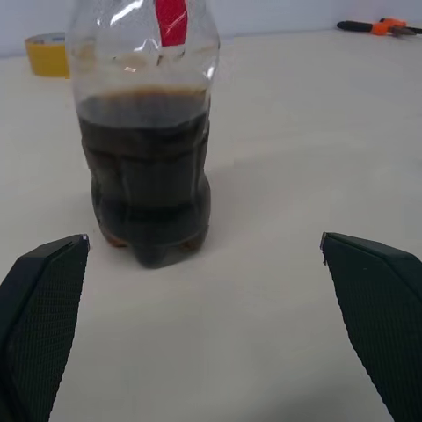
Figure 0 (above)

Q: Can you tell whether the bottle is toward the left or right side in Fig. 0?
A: left
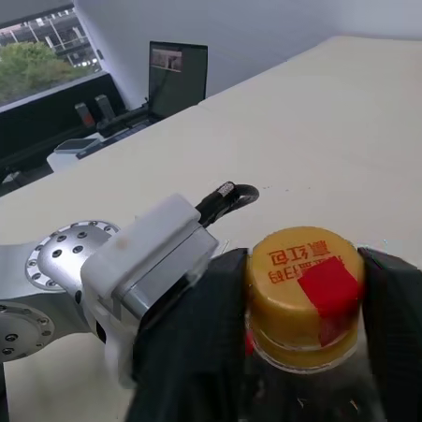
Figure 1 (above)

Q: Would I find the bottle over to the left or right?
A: right
